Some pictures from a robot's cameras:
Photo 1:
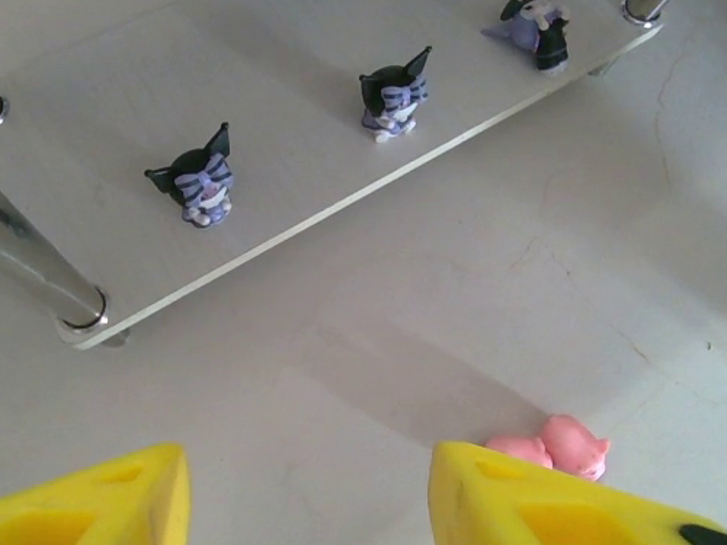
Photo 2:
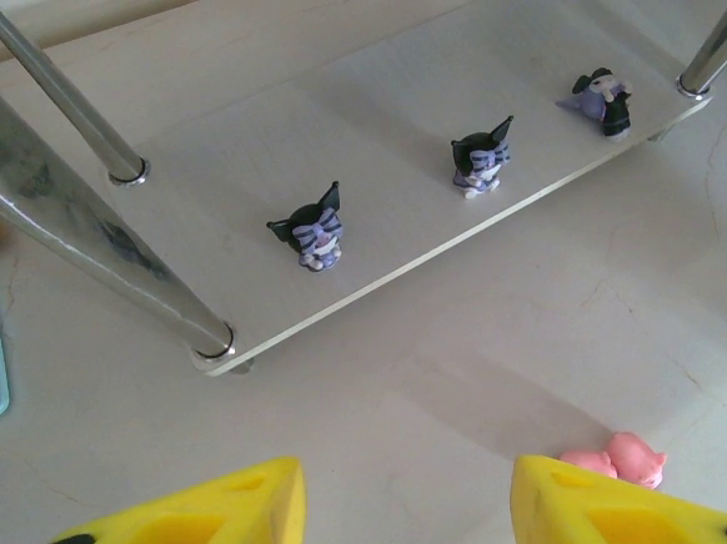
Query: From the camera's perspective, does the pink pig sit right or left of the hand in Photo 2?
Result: Right
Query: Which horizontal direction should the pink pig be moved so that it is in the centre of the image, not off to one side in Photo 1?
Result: Left
